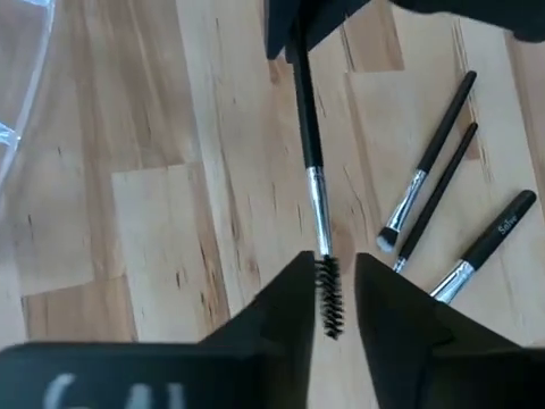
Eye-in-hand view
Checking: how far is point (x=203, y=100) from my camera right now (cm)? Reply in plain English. In camera coordinates, point (x=203, y=100) has a depth of 19.8 centimetres.
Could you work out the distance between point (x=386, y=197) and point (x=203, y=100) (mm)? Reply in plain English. Point (x=386, y=197) and point (x=203, y=100) are 116 millimetres apart.
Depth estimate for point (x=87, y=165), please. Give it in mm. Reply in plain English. The camera sees point (x=87, y=165) at a depth of 184 millimetres.
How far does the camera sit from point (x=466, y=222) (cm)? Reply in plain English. The distance from the camera to point (x=466, y=222) is 22.3 centimetres.
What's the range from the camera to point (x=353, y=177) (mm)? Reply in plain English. The depth of point (x=353, y=177) is 211 millimetres.
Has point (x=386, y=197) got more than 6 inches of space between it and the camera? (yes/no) yes
